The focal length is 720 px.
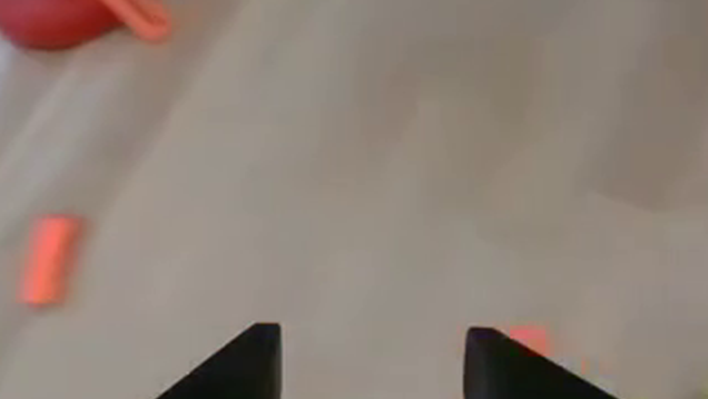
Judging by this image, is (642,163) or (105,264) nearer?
(642,163)

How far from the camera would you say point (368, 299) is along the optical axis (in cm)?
37.1

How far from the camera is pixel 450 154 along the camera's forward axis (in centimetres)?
39.8

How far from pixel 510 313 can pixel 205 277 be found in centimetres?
16.3

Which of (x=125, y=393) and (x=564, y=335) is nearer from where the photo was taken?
(x=564, y=335)

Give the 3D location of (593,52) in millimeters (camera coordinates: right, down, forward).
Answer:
(130, -80, 409)

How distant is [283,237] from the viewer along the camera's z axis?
39.5cm

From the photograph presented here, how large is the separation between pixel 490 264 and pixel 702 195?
10.7 centimetres

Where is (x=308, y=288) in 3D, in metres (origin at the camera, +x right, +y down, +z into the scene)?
(-0.025, 0.047, 0.380)

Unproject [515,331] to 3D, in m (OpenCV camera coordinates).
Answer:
(0.077, 0.064, 0.352)

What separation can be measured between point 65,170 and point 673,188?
13.66 inches

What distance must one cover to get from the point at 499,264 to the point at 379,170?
0.276 feet

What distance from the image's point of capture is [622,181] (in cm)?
37.4

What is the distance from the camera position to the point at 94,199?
1.405 ft

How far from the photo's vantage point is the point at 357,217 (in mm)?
393

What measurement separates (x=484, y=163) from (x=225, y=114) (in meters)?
0.157

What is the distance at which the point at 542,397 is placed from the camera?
0.081 metres

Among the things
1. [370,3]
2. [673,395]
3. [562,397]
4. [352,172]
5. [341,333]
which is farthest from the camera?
[370,3]

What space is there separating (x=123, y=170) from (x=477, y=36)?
225 mm

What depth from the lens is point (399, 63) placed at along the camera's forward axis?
0.429 meters

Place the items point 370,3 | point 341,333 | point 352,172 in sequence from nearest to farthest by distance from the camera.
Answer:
1. point 341,333
2. point 352,172
3. point 370,3

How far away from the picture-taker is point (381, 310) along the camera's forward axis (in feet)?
1.207
